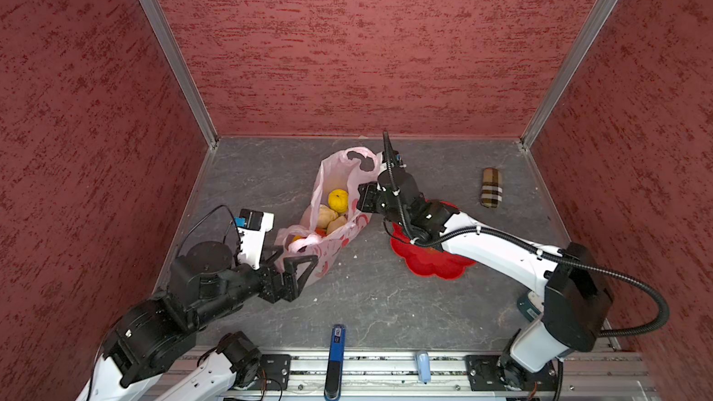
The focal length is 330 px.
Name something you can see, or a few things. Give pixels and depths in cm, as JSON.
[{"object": "plaid fabric pouch", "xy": [492, 189], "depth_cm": 105.6}, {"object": "blue black handled tool", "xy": [339, 331], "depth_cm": 78.1}]
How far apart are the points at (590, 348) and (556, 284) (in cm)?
11.2
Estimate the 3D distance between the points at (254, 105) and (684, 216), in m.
1.187
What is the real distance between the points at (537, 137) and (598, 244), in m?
0.451
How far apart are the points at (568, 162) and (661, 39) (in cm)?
41.7
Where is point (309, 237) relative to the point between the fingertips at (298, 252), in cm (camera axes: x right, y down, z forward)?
2.6, -3.6, -3.9
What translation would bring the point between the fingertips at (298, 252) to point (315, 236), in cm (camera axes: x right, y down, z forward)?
3.6, -3.7, -3.5
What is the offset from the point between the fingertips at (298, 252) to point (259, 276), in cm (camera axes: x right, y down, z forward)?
-4.5, 1.3, -9.5
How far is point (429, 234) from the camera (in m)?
0.601
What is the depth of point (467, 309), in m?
0.853
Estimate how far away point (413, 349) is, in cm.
79.6
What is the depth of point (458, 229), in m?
0.556
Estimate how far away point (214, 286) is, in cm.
43.3
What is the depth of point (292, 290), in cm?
52.1
